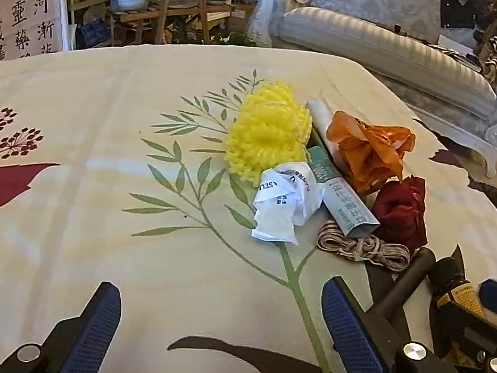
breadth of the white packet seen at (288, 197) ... 38 millimetres
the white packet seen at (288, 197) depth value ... 176 millimetres
